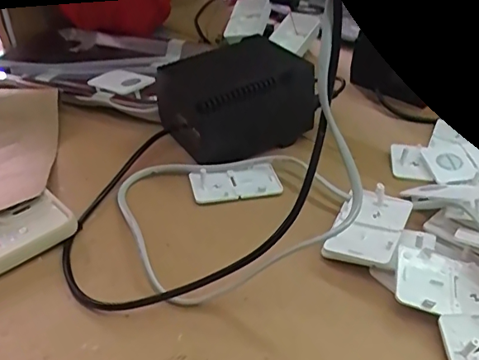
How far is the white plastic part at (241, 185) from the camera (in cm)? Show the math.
Opposite edges: (191, 190), (278, 178)
True size: about 8.6 cm
Size in the image = sqrt((278 - 191)^2 + (190 - 178)^2) = 88 px
Focal length: about 510 px
Distance from the camera = focal length * true size / size in the image = 510 * 8.6 / 88 = 49.8 cm
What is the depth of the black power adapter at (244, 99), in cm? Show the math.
Opposite edges: (157, 99), (314, 99)
True size: about 17.1 cm
Size in the image = 314 - 157 = 157 px
Distance from the camera = focal length * true size / size in the image = 510 * 17.1 / 157 = 55.5 cm
